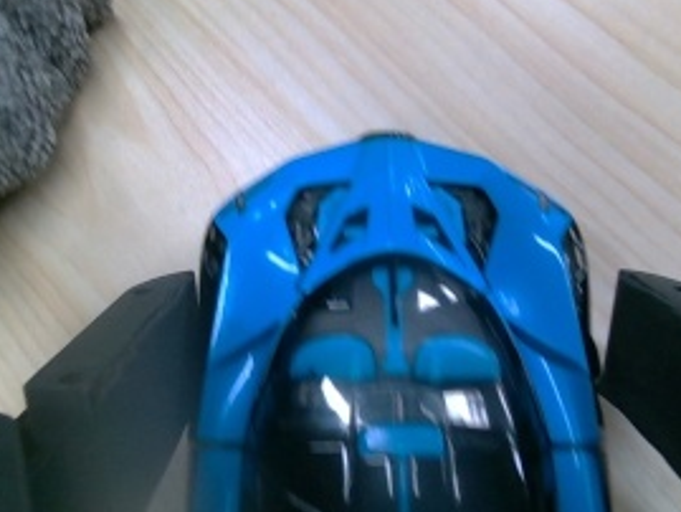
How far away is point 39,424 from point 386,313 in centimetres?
4.4

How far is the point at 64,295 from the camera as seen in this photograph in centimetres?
12.5

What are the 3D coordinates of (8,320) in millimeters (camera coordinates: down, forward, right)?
(14, 124, -74)

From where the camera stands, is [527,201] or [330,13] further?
[330,13]

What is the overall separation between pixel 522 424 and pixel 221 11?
13.7 centimetres

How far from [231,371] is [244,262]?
0.64 inches

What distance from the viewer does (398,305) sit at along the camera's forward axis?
7.7cm

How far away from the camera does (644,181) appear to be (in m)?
0.126

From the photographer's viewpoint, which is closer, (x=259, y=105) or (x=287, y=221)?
(x=287, y=221)

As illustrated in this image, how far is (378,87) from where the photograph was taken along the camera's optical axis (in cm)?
14.2

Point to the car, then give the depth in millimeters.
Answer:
(396, 257), 79 millimeters

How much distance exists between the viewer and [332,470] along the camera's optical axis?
0.067 metres

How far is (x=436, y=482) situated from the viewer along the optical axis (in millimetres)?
65

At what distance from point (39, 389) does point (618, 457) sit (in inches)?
3.88

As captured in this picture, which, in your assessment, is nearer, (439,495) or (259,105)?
(439,495)

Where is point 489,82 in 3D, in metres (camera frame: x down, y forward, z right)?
(-0.044, 0.140, 0.038)

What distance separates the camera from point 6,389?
0.118 m

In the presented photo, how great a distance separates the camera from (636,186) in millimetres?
126
